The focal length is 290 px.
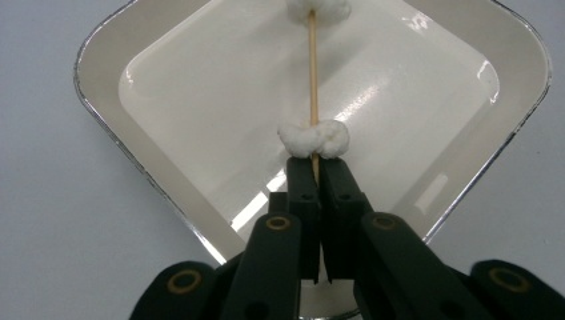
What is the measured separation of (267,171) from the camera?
0.118 meters

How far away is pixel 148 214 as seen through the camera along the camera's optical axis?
11.5 centimetres

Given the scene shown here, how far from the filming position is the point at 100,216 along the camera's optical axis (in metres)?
0.115

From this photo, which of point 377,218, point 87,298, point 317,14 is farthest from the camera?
point 317,14

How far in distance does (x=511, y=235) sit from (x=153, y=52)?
0.561 feet

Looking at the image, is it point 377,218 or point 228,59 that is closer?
point 377,218

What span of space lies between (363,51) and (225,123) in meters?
0.072

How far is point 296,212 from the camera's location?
79mm

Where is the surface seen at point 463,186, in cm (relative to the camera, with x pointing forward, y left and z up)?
(11.5, -7.2, -1.0)

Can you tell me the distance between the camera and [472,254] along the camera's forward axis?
108 mm

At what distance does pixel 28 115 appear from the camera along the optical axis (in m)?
0.130

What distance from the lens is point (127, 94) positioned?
13.0 cm

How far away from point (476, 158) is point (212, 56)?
0.399 feet

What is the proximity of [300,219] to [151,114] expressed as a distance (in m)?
0.087

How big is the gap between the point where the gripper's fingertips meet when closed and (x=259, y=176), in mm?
19

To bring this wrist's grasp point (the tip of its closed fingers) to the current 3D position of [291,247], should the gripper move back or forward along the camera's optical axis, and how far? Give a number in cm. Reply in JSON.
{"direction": "back", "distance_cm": 5.1}

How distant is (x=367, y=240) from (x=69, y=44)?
0.164m

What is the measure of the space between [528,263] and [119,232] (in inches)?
6.13

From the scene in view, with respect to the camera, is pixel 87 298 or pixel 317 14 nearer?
pixel 87 298

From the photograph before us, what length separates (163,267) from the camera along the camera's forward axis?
108 mm

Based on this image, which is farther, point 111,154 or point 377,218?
point 111,154

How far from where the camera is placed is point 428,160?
0.118 meters

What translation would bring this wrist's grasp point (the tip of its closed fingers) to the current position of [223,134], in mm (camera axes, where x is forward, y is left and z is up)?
(10, 35, 19)

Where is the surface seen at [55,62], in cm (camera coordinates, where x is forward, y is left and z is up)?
(13.9, 11.0, 4.7)

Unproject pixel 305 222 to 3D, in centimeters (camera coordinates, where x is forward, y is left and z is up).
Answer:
(7.8, -0.6, -1.7)

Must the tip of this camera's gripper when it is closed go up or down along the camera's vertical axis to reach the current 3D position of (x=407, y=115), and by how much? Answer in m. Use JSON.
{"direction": "up", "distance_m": 0.027}

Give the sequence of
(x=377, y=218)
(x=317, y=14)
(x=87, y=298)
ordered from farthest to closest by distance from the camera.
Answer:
(x=317, y=14) → (x=87, y=298) → (x=377, y=218)
